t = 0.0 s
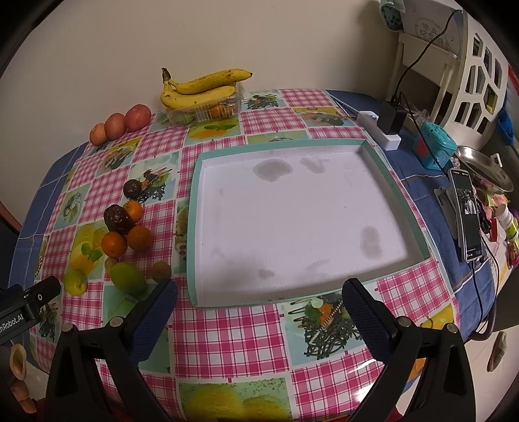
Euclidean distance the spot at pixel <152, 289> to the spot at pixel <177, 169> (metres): 0.209
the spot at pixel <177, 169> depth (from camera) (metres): 0.324
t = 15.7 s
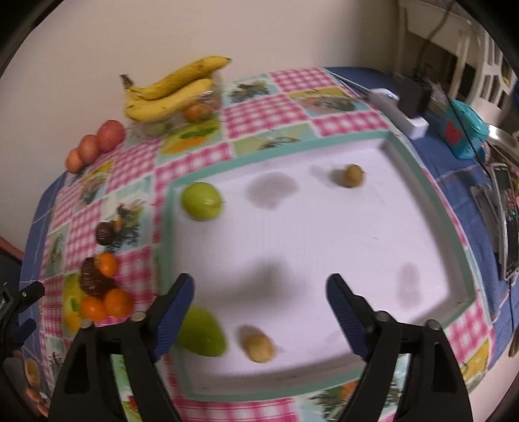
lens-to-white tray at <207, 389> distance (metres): 0.134
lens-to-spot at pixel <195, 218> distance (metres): 0.201
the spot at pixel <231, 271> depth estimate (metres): 0.185
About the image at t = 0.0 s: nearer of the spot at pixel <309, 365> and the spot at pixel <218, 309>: spot at pixel <309, 365>
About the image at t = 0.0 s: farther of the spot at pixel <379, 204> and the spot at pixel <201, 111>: spot at pixel <201, 111>
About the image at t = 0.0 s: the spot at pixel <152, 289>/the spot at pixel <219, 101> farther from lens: spot at pixel <219, 101>
